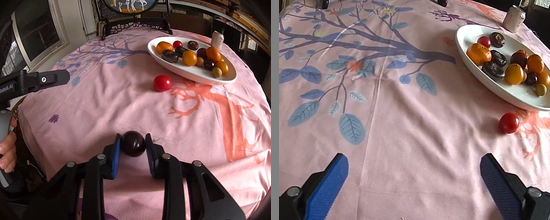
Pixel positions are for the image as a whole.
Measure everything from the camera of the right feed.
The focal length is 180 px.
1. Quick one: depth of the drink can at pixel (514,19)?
19.3 inches.
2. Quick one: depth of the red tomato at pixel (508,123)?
8.7 inches.
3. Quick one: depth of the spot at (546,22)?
41.8 inches.
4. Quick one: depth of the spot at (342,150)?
6.8 inches.
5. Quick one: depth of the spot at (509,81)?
11.4 inches.
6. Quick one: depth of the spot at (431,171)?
7.1 inches.
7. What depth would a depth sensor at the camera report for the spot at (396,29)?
13.7 inches.
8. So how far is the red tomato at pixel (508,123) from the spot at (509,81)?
4.2 inches.
